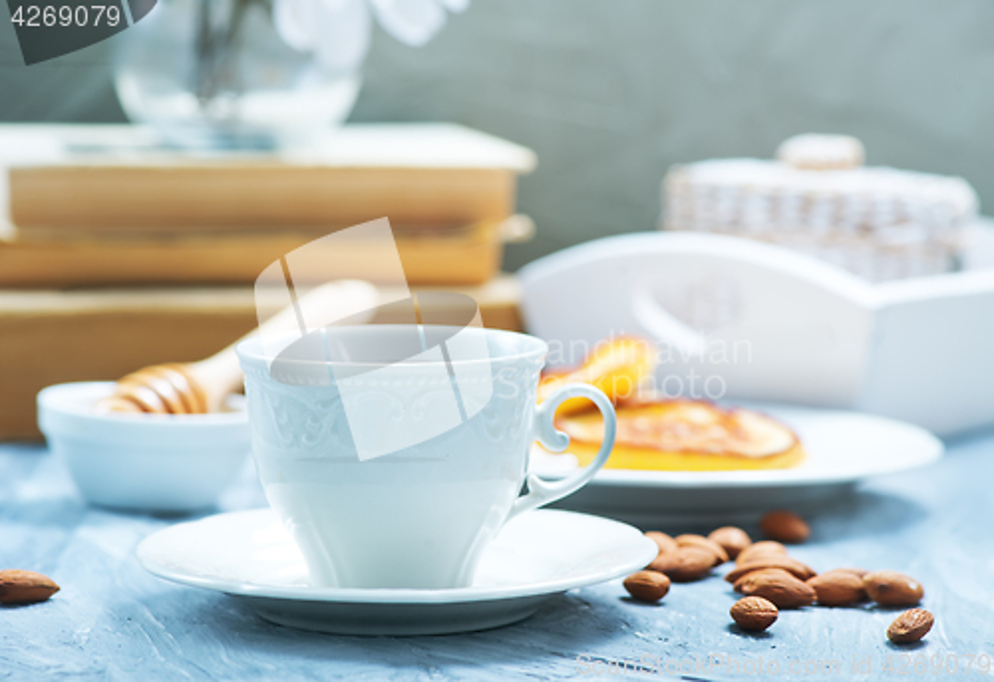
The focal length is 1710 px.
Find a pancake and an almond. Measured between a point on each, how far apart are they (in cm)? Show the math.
Pancake: at (684, 438), depth ≈ 60.3 cm
Almond: at (772, 563), depth ≈ 51.0 cm
Gap across the image ≈ 3.6 cm
Depth gap = 60.3 − 51.0 = 9.3 cm
Straight-line distance = √(gap across the image² + depth gap²) = √(3.6² + 9.3²) = 10.0 cm
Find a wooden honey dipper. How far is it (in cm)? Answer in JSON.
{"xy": [225, 364], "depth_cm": 62.1}
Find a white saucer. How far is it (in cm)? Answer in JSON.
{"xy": [480, 605], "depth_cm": 45.1}
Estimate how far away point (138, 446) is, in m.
0.572
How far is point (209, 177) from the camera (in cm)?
72.5
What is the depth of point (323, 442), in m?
0.450
